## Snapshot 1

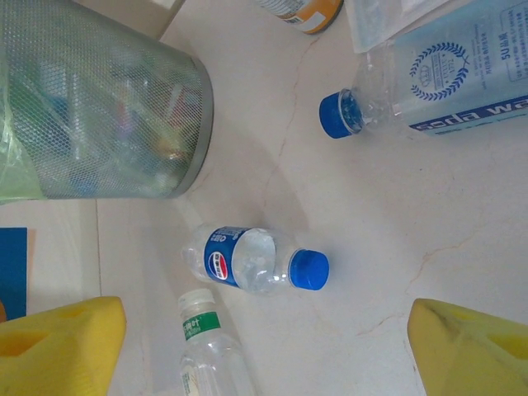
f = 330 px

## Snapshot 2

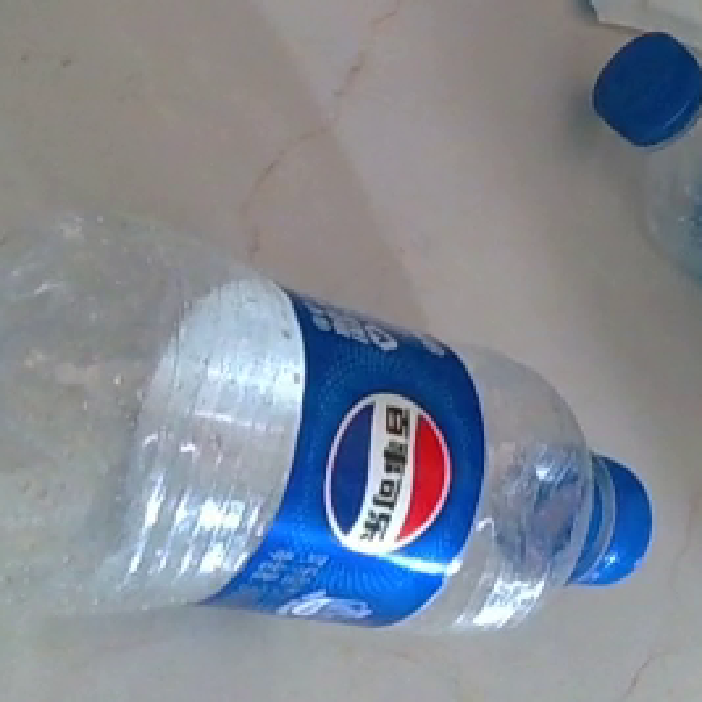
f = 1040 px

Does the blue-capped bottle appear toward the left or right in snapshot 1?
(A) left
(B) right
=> B
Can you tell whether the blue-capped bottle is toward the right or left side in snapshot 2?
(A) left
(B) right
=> A
